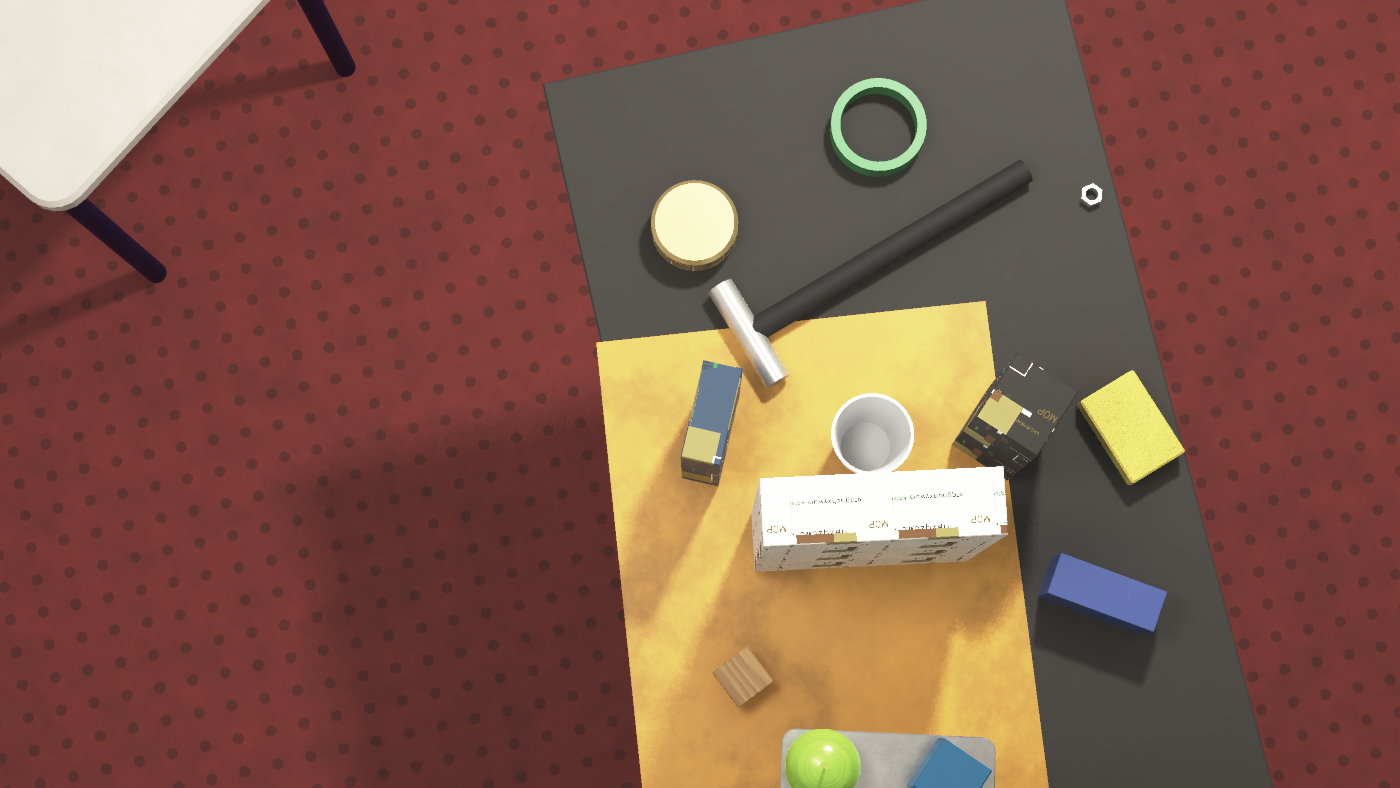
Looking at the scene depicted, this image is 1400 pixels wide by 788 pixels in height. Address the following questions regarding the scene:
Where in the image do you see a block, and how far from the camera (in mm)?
(1102, 594), 2083 mm

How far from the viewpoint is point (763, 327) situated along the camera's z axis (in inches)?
84.78

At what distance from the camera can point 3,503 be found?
2954 mm

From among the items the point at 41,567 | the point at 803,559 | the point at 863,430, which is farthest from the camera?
the point at 41,567

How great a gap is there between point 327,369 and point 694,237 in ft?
3.179

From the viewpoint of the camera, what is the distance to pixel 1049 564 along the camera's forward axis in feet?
7.031

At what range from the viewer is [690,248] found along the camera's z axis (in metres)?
2.155

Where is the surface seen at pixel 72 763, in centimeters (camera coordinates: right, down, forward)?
(-82.0, 48.3, 290.3)

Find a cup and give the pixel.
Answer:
(872, 434)

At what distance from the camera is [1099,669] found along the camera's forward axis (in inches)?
83.84

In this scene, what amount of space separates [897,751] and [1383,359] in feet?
4.389

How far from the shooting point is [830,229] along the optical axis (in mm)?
2194

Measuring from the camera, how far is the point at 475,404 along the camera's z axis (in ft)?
9.760

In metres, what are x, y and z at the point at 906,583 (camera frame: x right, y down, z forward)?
(0.199, 0.183, 2.141)

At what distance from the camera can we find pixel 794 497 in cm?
185.7

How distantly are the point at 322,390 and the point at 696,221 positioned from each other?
0.974 m

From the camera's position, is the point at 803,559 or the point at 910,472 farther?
the point at 803,559

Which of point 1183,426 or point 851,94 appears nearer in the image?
point 851,94

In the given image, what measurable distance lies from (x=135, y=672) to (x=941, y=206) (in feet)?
4.416
